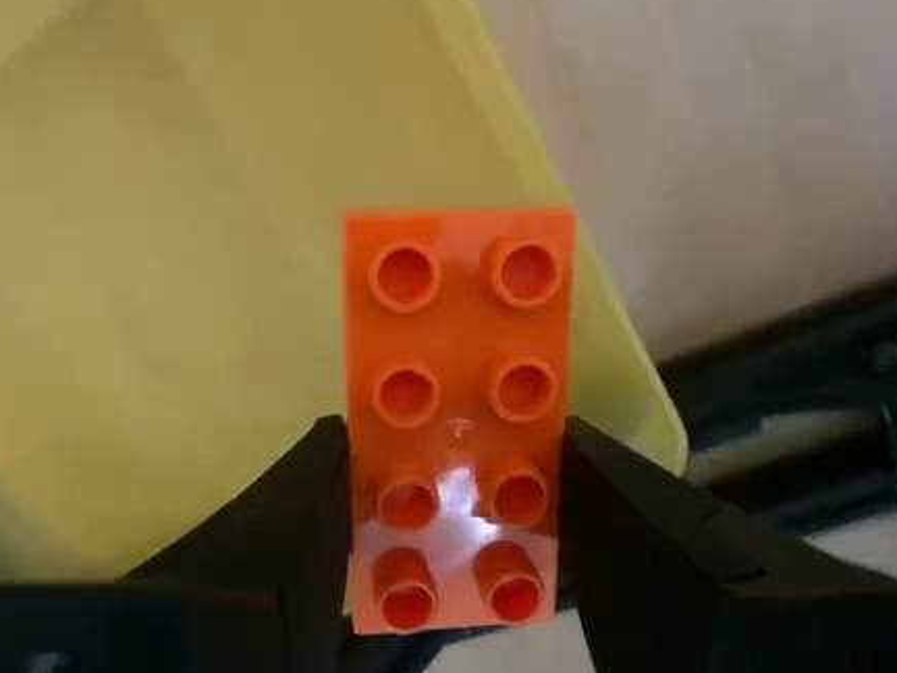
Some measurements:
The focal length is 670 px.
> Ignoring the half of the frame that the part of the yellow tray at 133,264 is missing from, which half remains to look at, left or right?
Left.
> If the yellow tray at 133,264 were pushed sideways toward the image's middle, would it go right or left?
Right.
